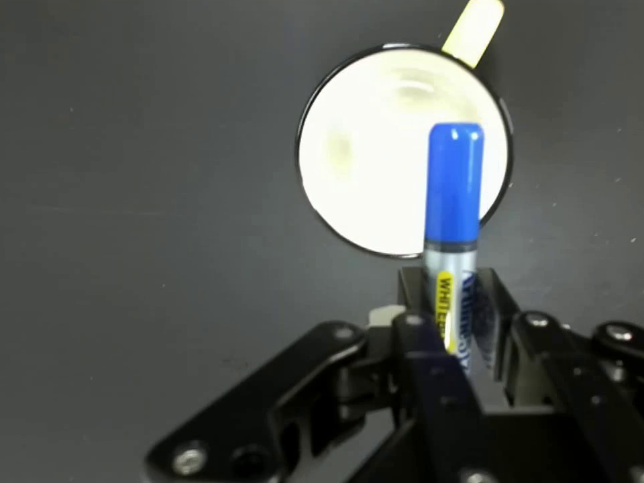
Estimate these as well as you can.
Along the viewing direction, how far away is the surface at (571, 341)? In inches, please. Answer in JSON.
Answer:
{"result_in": 4.5}
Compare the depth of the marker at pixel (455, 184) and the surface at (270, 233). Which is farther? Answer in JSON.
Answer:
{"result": "surface at (270, 233)"}
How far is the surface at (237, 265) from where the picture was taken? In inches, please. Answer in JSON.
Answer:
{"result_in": 13.4}
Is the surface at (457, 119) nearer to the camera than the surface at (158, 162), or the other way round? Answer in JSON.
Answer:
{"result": "surface at (457, 119)"}
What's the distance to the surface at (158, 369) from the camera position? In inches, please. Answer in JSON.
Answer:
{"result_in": 15.0}
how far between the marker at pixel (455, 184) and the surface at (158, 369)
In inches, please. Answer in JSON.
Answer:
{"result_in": 12.1}
